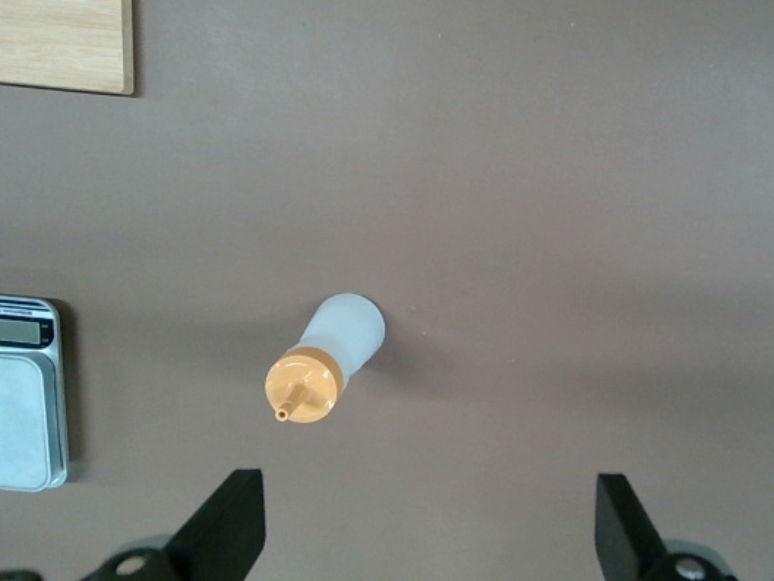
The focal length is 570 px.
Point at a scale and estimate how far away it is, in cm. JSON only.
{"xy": [34, 430], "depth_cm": 55.6}
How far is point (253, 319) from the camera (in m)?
0.564
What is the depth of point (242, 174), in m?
0.534
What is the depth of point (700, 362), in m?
0.562
